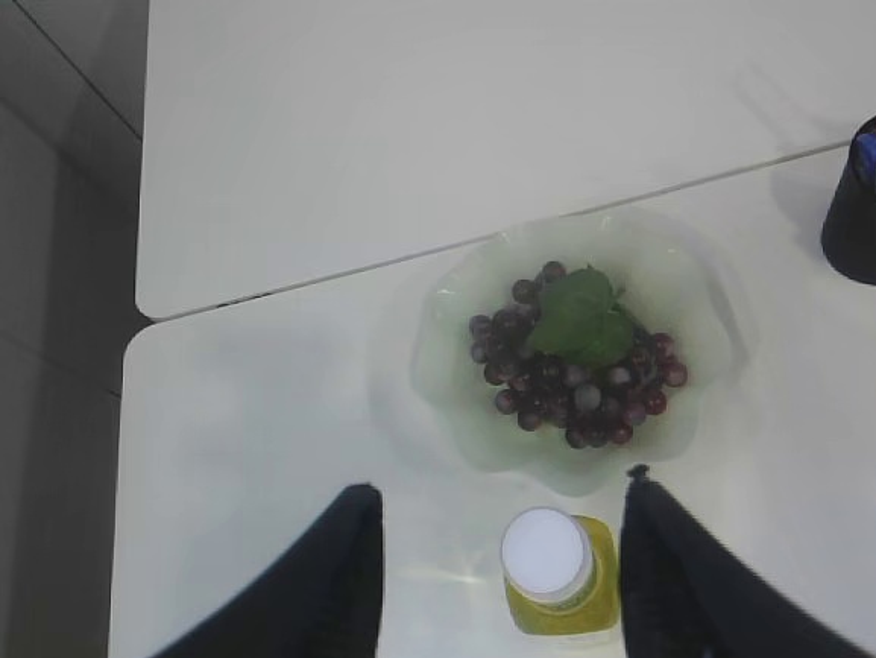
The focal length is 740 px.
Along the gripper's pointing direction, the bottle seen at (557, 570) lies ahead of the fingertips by 0.170 meters.
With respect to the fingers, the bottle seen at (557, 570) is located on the right.
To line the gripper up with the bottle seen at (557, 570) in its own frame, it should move 0.028 meters to the right and 0.140 meters down.
